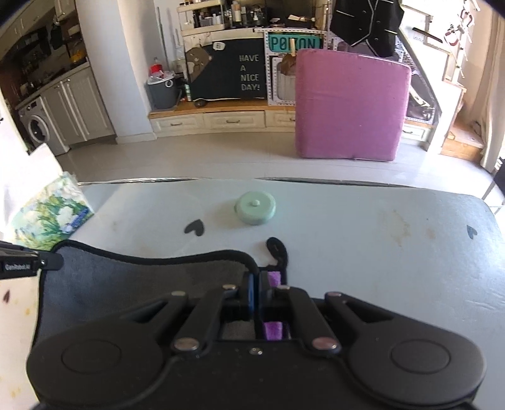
Q1. need width of the small pale green round lid near 255,208
Report lengths in cm. Just the number.
A1. 5.2

Q2. Given the tissue box near 60,208 and the teal sign near 277,42, return the one closer to the camera.
A2. tissue box

